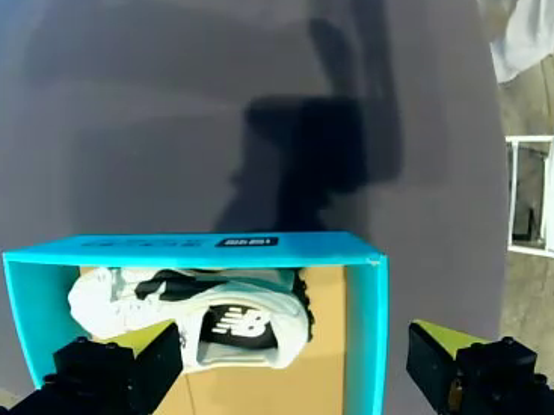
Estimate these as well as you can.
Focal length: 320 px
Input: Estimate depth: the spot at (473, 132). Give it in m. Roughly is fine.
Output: 0.36
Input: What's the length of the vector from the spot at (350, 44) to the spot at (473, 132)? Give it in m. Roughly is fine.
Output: 0.20
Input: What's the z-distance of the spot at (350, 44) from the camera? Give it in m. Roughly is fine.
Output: 0.36
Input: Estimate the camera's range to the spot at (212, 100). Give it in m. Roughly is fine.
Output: 0.37
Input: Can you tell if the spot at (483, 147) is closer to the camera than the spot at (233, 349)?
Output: No.
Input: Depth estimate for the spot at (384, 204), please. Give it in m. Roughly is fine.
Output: 0.36
